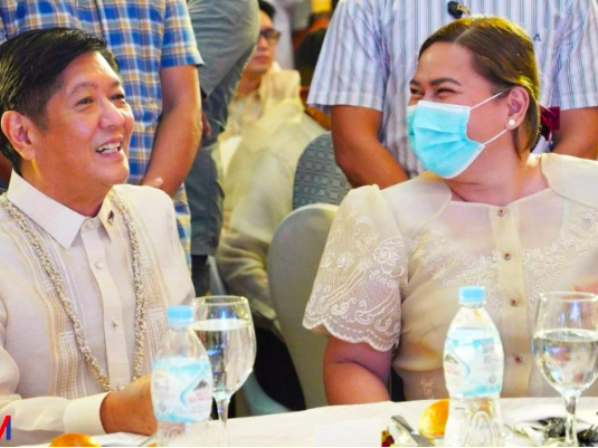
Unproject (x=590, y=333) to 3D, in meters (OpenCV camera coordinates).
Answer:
(0.42, 0.16, 1.49)

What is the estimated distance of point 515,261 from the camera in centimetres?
224

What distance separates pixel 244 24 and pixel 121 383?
167 cm

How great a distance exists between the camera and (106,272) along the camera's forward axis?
219 centimetres

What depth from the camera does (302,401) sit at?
3.27m

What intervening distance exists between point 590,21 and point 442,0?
1.47 ft

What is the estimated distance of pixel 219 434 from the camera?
5.07 feet

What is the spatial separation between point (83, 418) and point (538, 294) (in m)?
0.99

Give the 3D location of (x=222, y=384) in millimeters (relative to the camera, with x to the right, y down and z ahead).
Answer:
(-113, 238, 1535)

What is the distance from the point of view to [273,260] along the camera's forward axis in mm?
2730

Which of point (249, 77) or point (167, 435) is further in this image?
point (249, 77)

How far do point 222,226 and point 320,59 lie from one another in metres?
1.08

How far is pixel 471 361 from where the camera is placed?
1.48 metres

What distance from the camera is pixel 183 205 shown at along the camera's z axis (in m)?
2.99

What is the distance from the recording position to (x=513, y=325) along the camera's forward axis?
2202 millimetres

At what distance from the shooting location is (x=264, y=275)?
3.67 meters

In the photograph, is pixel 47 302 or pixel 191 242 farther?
pixel 191 242

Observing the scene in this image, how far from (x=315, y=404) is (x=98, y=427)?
41.9 inches

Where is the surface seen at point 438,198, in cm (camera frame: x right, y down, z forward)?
(32, -6, 237)

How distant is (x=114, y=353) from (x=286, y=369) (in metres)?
1.28

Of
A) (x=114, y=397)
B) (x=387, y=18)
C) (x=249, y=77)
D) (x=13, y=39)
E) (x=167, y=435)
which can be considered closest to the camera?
(x=167, y=435)

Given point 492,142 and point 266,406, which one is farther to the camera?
point 266,406

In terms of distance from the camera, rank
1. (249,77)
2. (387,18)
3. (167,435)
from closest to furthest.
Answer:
(167,435)
(387,18)
(249,77)
